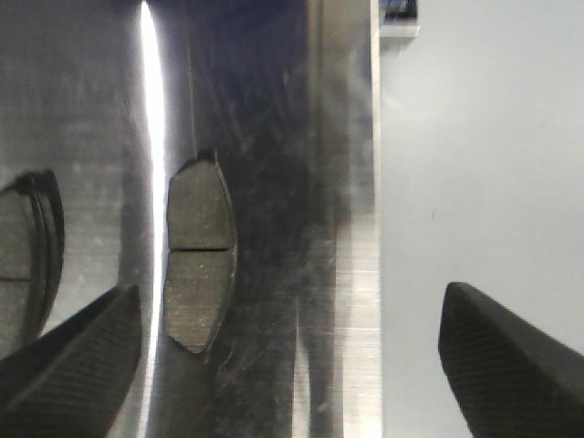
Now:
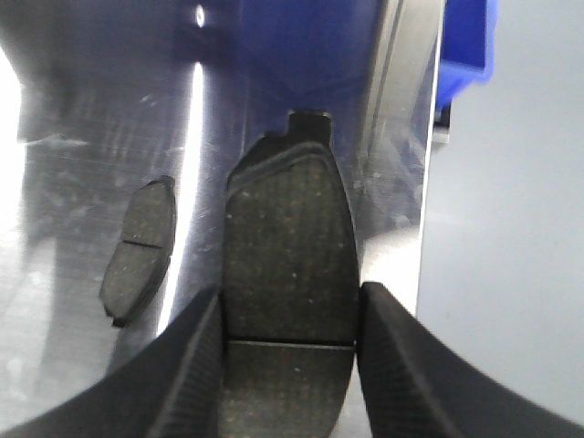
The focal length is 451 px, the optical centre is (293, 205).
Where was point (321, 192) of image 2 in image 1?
moved
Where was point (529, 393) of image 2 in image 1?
[525, 276]
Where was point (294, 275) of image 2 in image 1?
moved
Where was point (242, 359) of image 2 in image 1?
moved
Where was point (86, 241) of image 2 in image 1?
out of view
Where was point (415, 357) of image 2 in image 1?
on the gripper
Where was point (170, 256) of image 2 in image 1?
[66, 255]
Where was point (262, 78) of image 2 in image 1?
out of view
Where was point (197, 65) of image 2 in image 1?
out of view
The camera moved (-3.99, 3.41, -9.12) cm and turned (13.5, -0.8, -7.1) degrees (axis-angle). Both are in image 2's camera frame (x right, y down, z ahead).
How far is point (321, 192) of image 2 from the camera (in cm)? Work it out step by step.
In image 1: it moved, so can't triangulate
Depth by eye: about 11.1 cm
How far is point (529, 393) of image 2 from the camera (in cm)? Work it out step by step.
In image 1: (525, 276)
Lens distortion: small
With the camera's turn undone = (525, 276) rotated by (-13.5, 0.8, 7.1) degrees = (533, 424)
Parallax in y = 424 - 393 = 31 px
Pixels from centre = 424 - 205 = 219 px
Depth = (focal length * move down - pixels from centre * move ahead) / parallax = (451 * 3.41 - 219 * (-9.12)) / 31 = (1537.91 - (-1997.28)) / 31 = 3535.19 / 31 = 114.0 cm
